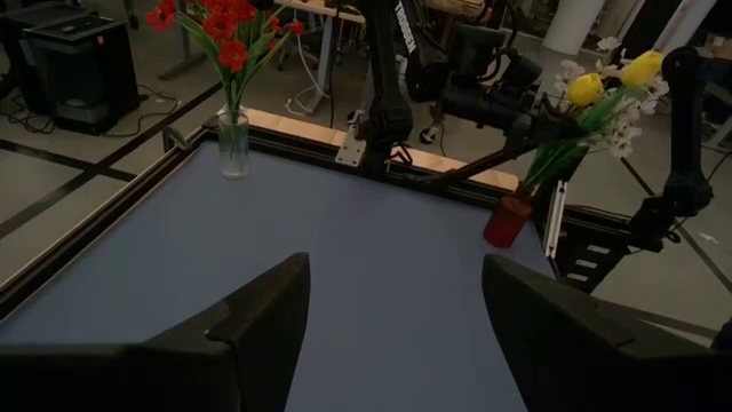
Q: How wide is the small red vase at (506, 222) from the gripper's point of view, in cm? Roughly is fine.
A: 6cm wide.
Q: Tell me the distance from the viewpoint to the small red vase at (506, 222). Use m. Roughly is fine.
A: I'd estimate 0.67m.
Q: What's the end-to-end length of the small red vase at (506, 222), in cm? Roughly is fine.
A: 12cm end to end.
